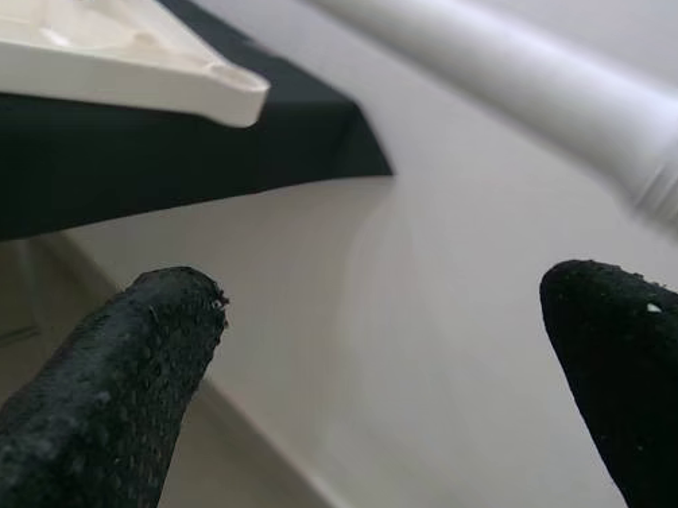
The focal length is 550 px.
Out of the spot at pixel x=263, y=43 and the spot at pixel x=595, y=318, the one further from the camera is the spot at pixel x=263, y=43.
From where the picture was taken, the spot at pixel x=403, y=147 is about 0.66 m away.
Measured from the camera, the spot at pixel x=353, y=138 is 0.62 m away.
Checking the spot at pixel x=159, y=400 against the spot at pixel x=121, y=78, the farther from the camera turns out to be the spot at pixel x=121, y=78.
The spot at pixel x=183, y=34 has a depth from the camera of 0.48 m.
